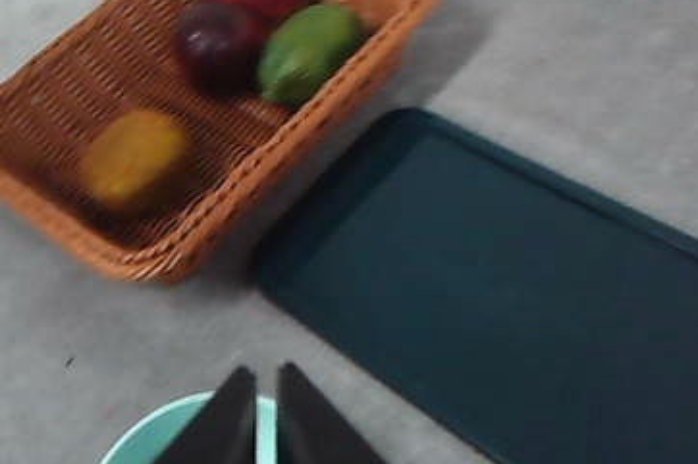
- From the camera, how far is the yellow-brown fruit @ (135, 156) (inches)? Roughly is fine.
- 20 in.
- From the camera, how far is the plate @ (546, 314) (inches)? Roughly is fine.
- 18 in.
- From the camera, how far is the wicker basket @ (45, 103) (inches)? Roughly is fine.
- 23 in.
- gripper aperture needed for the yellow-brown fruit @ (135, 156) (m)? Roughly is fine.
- About 0.07 m, judging by the image.
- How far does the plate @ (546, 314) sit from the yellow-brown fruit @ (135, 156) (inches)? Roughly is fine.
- About 10 in, straight-line.
